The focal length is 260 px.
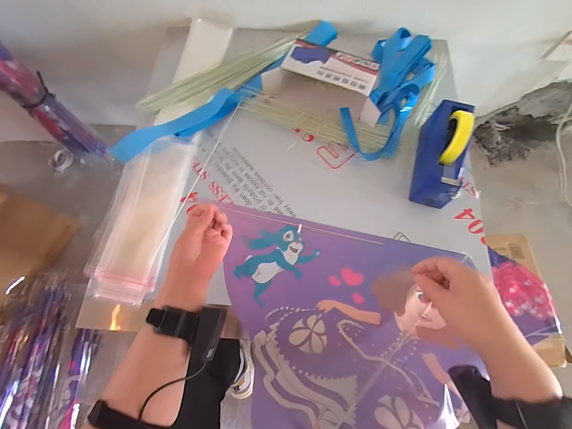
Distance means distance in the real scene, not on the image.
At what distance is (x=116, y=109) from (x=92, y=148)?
0.199m

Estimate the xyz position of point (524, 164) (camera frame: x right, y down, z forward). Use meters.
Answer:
(0.983, -0.205, 1.064)

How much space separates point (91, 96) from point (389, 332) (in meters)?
1.270

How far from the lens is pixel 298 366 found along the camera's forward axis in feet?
1.501

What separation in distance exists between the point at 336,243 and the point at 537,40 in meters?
0.857

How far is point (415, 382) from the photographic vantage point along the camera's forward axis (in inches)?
15.85

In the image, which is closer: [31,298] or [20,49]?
[20,49]

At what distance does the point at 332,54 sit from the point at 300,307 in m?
0.564

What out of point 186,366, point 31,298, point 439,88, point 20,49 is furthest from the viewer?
point 31,298

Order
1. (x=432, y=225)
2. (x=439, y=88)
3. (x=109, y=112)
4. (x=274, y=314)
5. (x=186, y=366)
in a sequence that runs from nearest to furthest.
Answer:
(x=186, y=366), (x=274, y=314), (x=432, y=225), (x=439, y=88), (x=109, y=112)

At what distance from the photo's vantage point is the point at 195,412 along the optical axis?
38.8 centimetres

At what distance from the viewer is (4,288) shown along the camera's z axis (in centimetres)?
82.6

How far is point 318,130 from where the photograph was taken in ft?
2.004

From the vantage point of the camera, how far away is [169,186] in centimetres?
55.4

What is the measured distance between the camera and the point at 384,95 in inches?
24.74

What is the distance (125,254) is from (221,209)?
0.665 feet

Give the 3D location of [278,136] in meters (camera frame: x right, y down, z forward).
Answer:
(-0.018, -0.188, 0.620)

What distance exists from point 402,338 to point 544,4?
929 millimetres

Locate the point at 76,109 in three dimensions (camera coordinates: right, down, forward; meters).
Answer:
(-0.783, -0.393, 0.963)

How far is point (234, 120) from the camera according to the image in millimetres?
625

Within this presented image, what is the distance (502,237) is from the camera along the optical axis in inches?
34.16

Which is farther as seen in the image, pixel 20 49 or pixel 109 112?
pixel 109 112
